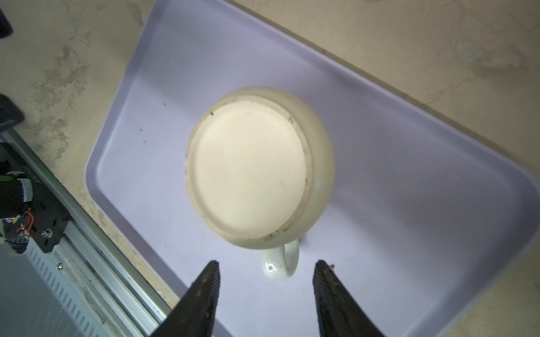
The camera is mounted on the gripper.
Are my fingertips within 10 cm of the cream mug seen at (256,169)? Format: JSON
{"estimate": true}
